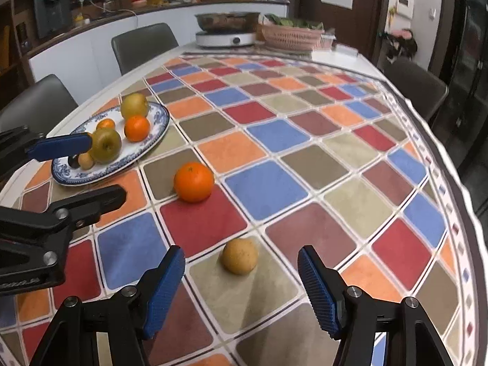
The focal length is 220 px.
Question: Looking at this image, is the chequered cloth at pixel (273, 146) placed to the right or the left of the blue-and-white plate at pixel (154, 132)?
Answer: right

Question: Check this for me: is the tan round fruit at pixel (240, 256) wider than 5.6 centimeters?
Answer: No

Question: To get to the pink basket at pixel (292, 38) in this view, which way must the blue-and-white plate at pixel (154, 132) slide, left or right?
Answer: right

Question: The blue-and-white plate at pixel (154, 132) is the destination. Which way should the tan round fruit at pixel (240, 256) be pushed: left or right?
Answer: left

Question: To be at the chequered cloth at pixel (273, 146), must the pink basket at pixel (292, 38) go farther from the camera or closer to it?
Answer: closer

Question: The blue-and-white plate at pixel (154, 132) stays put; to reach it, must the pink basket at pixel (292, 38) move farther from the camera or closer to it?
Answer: closer

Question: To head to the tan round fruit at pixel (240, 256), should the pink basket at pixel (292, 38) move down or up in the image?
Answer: down

